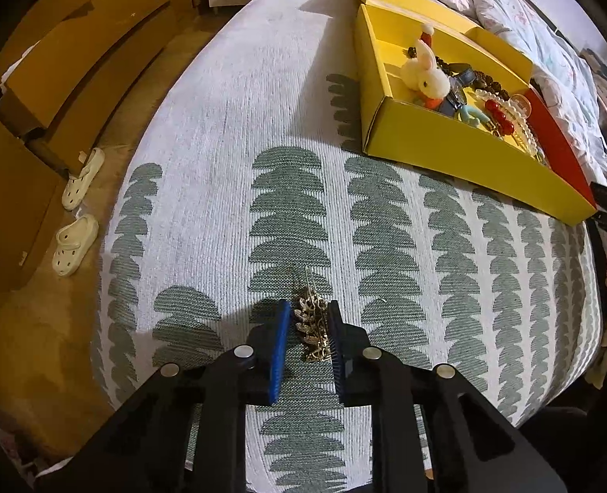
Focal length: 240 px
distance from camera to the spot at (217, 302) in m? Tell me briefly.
Close to 0.13 m.
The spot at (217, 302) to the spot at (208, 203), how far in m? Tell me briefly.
0.07 m
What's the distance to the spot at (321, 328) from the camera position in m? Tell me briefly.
Maybe 0.12 m.
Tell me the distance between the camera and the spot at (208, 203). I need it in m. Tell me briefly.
Maybe 0.15 m.
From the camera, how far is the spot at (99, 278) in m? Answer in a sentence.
The spot at (99, 278) sits about 0.15 m away.
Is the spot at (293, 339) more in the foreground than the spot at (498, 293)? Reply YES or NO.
YES.
